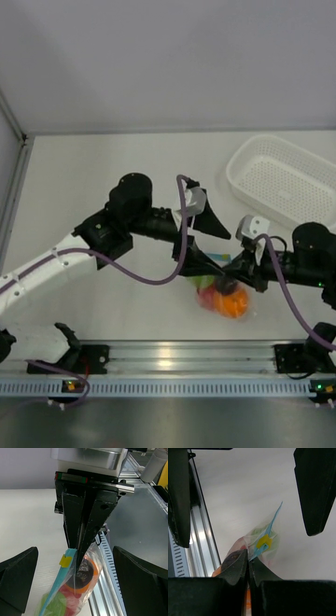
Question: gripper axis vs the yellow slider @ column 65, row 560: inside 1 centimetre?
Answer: No

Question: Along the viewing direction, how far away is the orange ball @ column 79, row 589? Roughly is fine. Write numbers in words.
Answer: Twenty-one centimetres

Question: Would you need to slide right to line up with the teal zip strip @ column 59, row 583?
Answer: No

